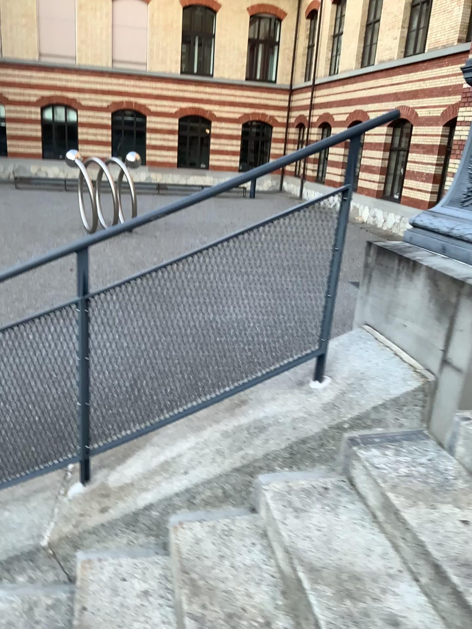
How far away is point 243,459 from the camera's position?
6.38 feet

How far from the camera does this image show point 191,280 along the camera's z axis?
6.34ft

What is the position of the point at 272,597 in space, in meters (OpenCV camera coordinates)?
(0.11, 0.87, 1.58)

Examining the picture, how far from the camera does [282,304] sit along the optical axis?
2.03 m

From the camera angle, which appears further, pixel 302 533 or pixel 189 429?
pixel 189 429

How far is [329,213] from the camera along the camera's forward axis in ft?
6.39

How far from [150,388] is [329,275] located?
82cm

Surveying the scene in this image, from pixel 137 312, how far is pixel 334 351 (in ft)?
2.90

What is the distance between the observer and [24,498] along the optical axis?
2.17 meters

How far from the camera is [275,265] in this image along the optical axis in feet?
6.49

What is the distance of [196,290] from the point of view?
1.95 metres

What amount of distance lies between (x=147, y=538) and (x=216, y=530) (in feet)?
0.84

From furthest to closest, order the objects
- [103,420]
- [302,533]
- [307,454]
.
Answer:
1. [103,420]
2. [307,454]
3. [302,533]

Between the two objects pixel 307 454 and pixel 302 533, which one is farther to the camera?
pixel 307 454

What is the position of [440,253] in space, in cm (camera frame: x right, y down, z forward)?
(81, -21, 207)

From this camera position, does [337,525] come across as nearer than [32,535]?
Yes

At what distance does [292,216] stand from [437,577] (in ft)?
4.02

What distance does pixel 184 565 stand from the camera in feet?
5.61

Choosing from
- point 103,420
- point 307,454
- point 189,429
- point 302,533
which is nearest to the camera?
point 302,533

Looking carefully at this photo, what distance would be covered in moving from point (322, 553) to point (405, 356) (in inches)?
34.8

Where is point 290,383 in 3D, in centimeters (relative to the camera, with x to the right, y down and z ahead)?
(24, 33, 230)

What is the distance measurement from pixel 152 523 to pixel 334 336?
3.65ft

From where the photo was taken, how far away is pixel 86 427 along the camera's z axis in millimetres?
2031
